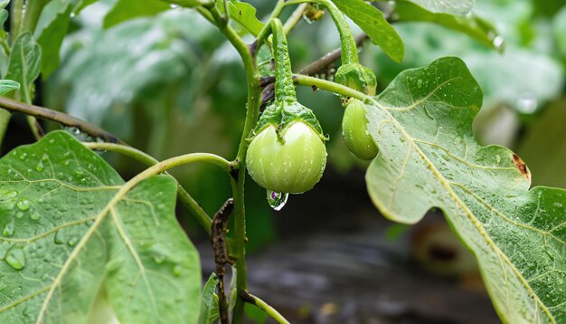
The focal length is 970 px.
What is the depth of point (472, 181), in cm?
47.3
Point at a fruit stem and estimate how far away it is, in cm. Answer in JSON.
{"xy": [282, 65], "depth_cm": 47.8}
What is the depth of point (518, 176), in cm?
49.1
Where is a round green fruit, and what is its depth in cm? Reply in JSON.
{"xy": [287, 158], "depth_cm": 47.1}
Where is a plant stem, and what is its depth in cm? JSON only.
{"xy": [153, 162], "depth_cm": 53.7}
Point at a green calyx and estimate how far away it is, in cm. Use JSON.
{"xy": [285, 93], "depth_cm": 47.8}
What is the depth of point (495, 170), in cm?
49.2
